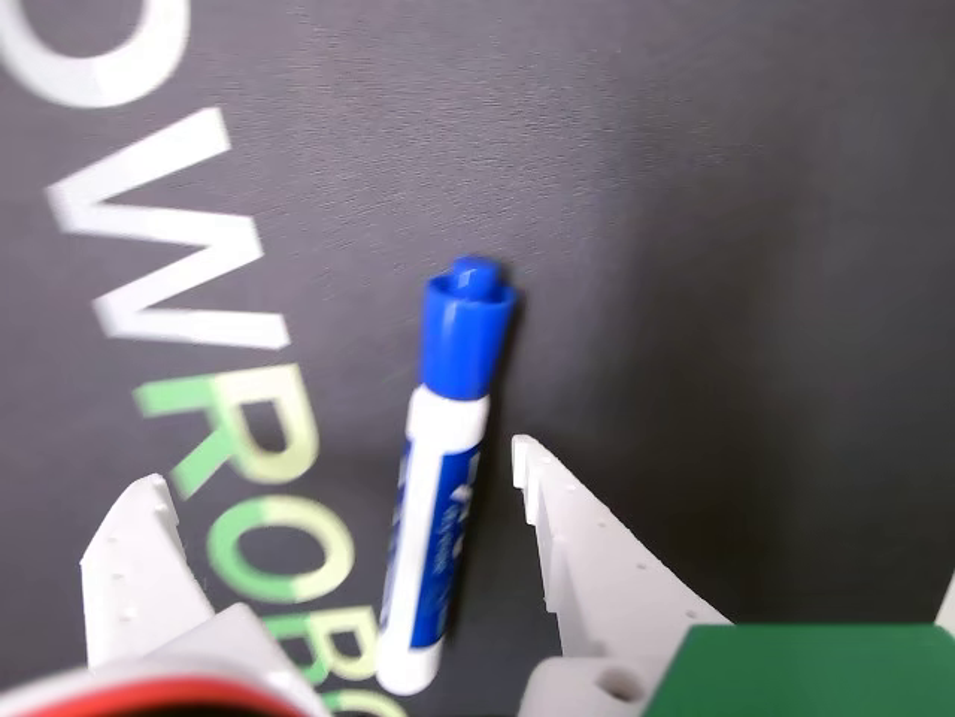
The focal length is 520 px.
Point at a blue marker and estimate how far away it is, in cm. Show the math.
Location: (440, 510)
Edges: (400, 467), (474, 483)
Apparent size = √((474 - 400)² + (483 - 467)²) = 76 px
Physical size ≈ 1.7 cm
Distance = focal length · physical size / apparent size = 520 · 1.7 / 76 = 11.6 cm
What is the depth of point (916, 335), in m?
0.117
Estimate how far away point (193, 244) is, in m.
0.110
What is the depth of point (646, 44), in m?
0.094
